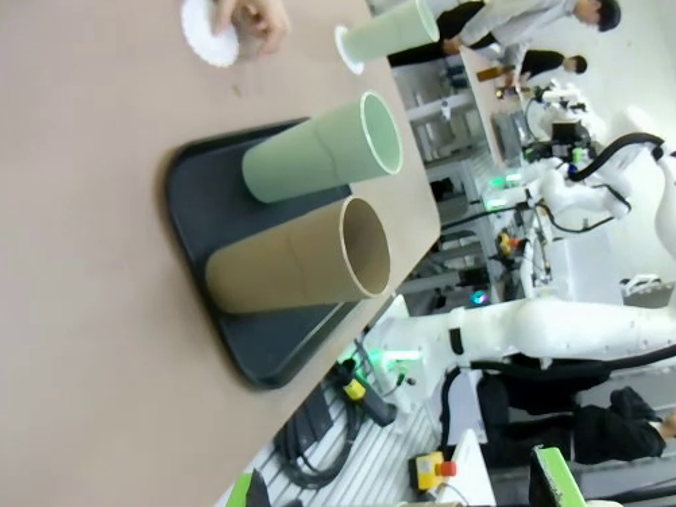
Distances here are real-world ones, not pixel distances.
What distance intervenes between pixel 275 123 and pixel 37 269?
0.344 metres

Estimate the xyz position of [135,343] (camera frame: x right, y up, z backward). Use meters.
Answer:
(-0.161, -0.067, -0.359)

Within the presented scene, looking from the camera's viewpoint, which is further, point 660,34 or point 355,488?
point 660,34

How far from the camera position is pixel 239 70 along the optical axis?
1.749 ft

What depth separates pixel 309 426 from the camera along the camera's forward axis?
74.5cm

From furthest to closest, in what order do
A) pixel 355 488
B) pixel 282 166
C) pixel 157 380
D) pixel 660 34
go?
1. pixel 660 34
2. pixel 355 488
3. pixel 282 166
4. pixel 157 380

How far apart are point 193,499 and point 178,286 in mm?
183

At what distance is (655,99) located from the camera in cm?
354.0

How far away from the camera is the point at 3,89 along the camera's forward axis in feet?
0.928

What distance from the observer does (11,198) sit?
0.286 meters

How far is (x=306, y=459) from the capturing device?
73.2 centimetres

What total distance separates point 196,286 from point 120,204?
103mm

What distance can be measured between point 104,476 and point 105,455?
16mm

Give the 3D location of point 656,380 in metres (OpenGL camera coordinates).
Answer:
(2.662, -1.017, -3.368)

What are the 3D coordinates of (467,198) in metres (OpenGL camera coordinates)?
(0.564, 0.248, -2.082)

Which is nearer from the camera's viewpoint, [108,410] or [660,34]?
[108,410]

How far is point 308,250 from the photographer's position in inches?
14.53

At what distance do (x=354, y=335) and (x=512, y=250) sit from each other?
1.500 meters

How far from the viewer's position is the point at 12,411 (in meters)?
0.258

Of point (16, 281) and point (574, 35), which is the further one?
point (574, 35)

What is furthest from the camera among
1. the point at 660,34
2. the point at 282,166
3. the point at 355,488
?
the point at 660,34

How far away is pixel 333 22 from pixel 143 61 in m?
0.451

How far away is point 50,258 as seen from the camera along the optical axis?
0.308 meters
